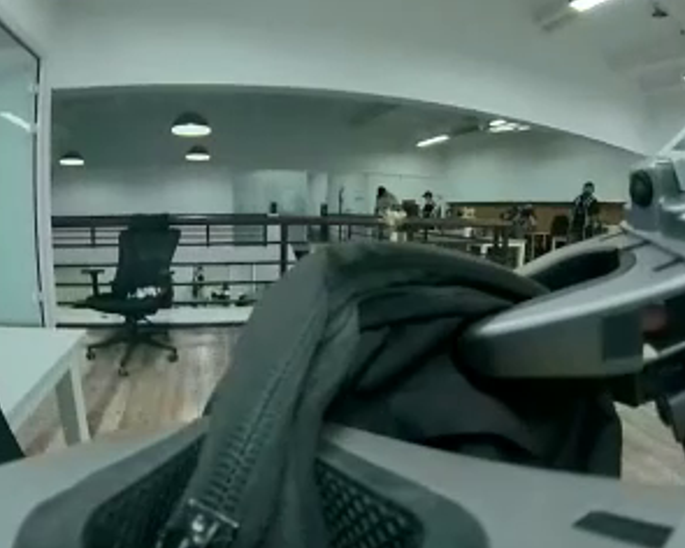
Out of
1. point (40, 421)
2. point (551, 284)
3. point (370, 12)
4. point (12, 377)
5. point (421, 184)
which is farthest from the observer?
point (421, 184)

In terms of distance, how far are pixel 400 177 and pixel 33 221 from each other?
438.0 centimetres

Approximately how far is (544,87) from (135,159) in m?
4.860

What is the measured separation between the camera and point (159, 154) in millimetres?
3626

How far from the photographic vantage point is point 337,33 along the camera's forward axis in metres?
2.684

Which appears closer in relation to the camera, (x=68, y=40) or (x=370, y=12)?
(x=68, y=40)

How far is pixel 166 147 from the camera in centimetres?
363.5

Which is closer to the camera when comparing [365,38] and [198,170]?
[365,38]

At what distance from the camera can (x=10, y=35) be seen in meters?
1.301

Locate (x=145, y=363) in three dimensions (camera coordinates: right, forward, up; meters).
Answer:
(-1.272, 2.038, -0.628)

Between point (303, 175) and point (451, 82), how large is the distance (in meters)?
2.061

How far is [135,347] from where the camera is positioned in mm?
2245

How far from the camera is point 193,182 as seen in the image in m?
3.881

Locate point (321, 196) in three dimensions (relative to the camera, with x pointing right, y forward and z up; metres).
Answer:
(-0.249, 4.528, 1.012)

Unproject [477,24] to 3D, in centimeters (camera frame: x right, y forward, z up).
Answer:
(151.3, 314.4, 244.9)

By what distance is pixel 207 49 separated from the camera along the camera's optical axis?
2.335m

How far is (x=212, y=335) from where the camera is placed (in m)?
2.691

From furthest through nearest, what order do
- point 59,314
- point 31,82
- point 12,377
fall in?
point 59,314, point 31,82, point 12,377

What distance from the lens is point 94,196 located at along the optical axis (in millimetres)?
3448

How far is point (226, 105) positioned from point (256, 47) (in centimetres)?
147.1

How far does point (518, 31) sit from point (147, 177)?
4.603 metres

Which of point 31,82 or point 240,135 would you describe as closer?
point 31,82

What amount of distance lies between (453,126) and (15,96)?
5.199 meters
